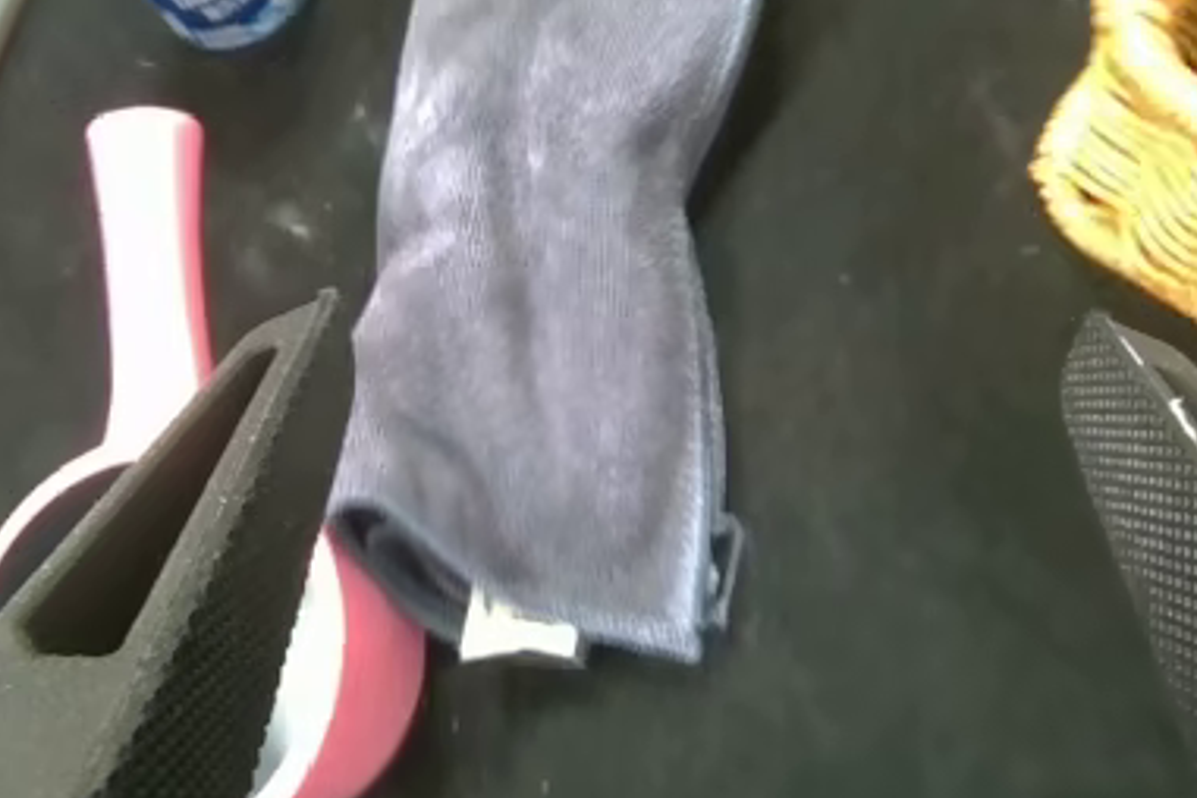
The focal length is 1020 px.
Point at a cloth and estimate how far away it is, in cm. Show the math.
Location: (560, 287)
Opposite edges: (377, 279), (706, 295)
Size in pixels = √((706 - 377)² + (295 - 279)²) = 329 px
Real size ≈ 7.9 cm
Distance = focal length · real size / size in pixels = 1020 · 7.9 / 329 = 24.5 cm
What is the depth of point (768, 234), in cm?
25.5
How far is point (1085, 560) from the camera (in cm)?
22.2
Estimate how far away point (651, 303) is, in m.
0.23
